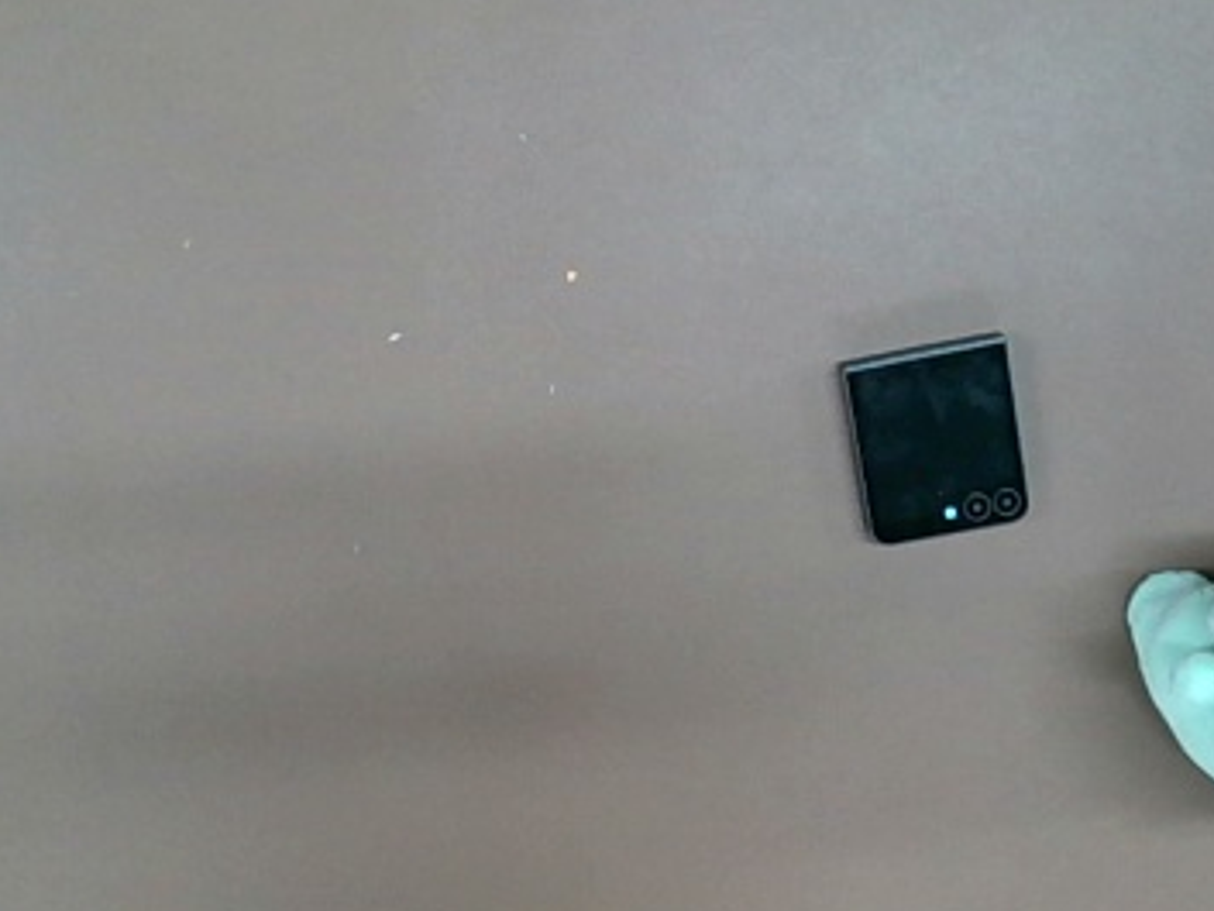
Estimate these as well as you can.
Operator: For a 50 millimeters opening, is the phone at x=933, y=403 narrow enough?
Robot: no
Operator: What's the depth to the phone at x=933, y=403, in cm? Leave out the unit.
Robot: 58.2
